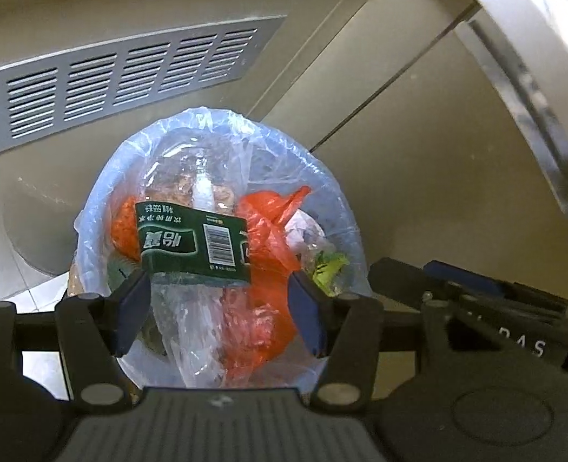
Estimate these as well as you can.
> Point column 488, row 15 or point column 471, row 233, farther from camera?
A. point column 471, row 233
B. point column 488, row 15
A. point column 471, row 233
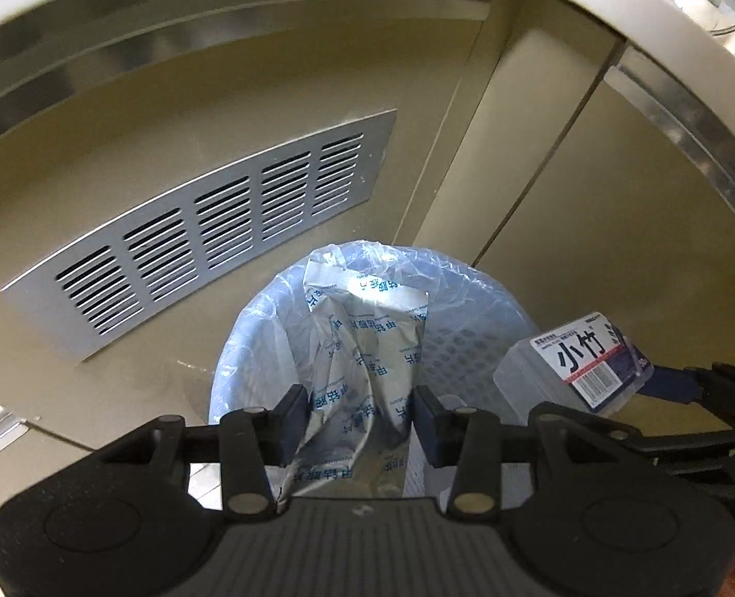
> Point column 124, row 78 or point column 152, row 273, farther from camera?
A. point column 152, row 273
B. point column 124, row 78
A. point column 152, row 273
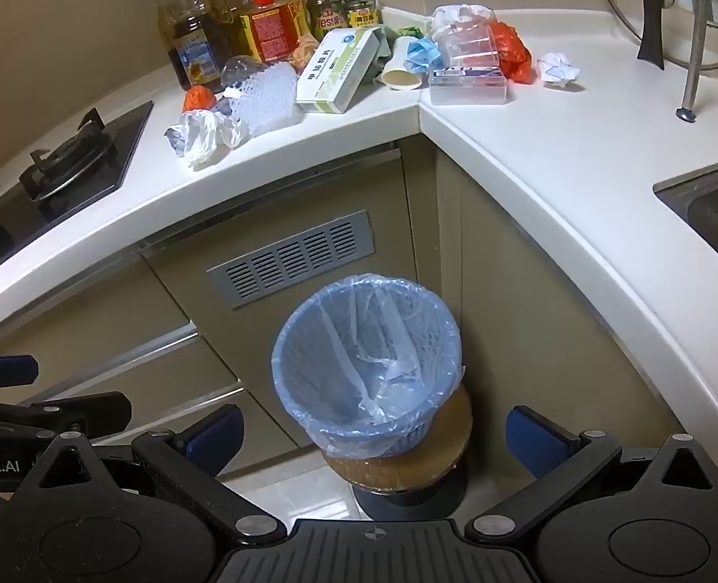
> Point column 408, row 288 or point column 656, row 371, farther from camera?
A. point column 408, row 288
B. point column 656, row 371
A. point column 408, row 288
